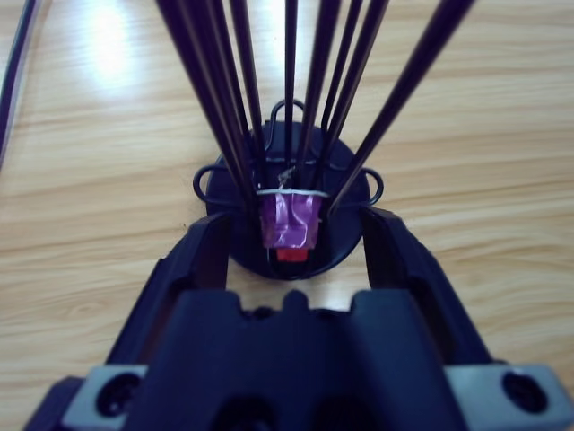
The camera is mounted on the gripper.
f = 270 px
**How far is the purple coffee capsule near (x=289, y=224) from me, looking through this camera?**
Approximately 11.5 centimeters.

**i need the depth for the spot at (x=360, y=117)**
Approximately 20.2 centimeters.

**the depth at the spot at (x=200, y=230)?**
Approximately 9.0 centimeters.

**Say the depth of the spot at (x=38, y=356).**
Approximately 15.6 centimeters.

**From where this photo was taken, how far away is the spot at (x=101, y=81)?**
Approximately 19.6 centimeters.

